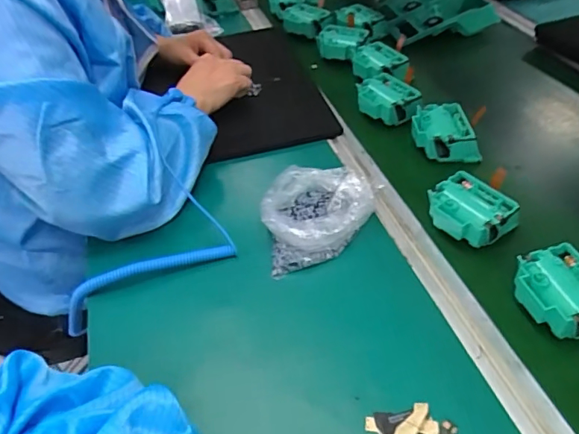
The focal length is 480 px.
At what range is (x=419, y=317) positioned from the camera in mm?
419

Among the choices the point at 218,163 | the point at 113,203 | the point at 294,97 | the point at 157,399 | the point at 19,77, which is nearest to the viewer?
the point at 157,399

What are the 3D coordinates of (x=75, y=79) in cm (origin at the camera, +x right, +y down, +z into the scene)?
(-19.2, -12.4, 44.1)

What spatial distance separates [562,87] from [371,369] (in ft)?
2.127

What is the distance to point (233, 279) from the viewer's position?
0.470 meters

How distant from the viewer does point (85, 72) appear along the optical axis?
0.459m

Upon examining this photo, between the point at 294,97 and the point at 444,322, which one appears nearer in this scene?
the point at 444,322

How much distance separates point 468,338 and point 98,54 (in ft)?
1.437

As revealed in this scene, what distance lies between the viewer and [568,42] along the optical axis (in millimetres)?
820

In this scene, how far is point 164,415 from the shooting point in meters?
0.307

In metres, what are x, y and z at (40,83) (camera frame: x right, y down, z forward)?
(-0.206, -0.111, 0.408)

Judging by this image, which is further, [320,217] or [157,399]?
[320,217]

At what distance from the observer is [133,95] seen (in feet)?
1.711

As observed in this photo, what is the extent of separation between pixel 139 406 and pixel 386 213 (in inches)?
12.24

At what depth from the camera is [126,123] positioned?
0.490m

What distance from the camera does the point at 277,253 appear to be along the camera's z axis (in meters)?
0.472

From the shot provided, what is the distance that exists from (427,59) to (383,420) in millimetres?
679

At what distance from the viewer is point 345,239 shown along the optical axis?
482 millimetres

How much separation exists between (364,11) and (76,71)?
586 millimetres

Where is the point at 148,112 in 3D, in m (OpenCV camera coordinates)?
(-0.151, -0.113, 0.522)

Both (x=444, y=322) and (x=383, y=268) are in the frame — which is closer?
(x=444, y=322)

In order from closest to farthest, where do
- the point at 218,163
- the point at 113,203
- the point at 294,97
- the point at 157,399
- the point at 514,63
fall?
the point at 157,399 → the point at 113,203 → the point at 218,163 → the point at 294,97 → the point at 514,63
